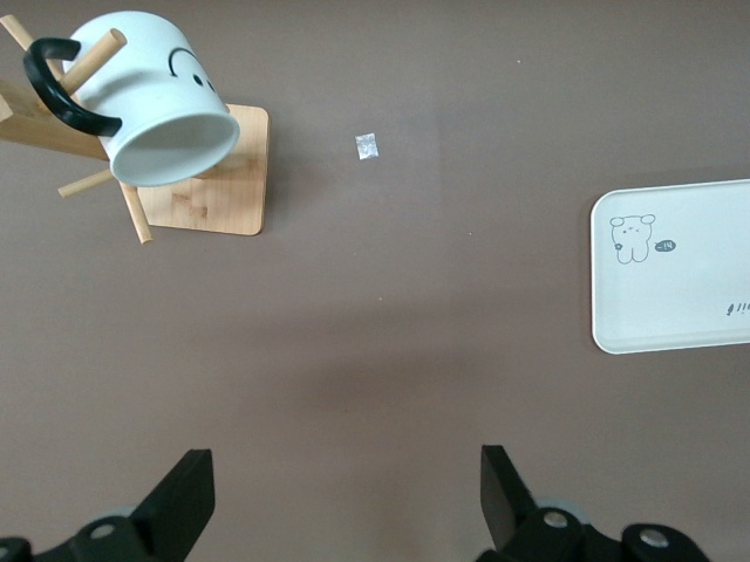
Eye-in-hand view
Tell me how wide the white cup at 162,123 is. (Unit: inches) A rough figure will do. Around 4 in
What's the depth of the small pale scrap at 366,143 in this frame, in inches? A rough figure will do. Around 23 in
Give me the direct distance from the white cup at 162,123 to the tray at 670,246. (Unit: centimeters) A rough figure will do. Around 61 cm
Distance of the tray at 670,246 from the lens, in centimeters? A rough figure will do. Around 60 cm
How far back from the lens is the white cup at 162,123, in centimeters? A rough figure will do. Around 29 cm
